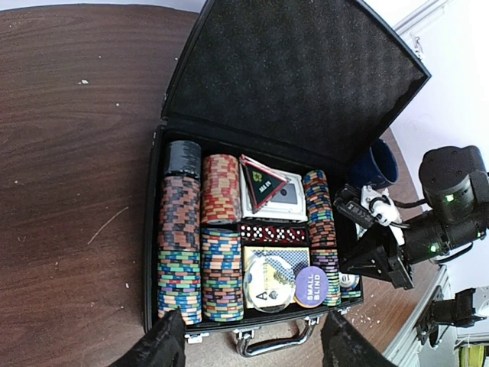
Query: Counting pixel columns from the left edge, does the dark blue cup near 376,171 come before the middle column?
(1) no
(2) yes
Result: 1
Query: If the silver handle near 248,351 and the dark blue cup near 376,171 were lined up directly in front of the lens without changing how far each is from it, which would be at least partly hidden, the dark blue cup near 376,171 or the silver handle near 248,351?
(1) the silver handle
(2) the dark blue cup
Result: 2
Query: To make the dark blue cup near 376,171 bump the silver handle near 248,351 by a sideways shove, should the shove go leftward or rightward, as the camera sees it?
(1) leftward
(2) rightward
Result: 1
Query: With a dark bar growing down from the image's top, would the silver handle near 248,351 stay uncovered longer than the dark blue cup near 376,171?
(1) yes
(2) no
Result: 1
Query: Cutting a taut straight cable from the camera to each object, which object, the dark blue cup near 376,171 or the silver handle near 248,351, gets the shorter cable?
(1) the dark blue cup
(2) the silver handle
Result: 2
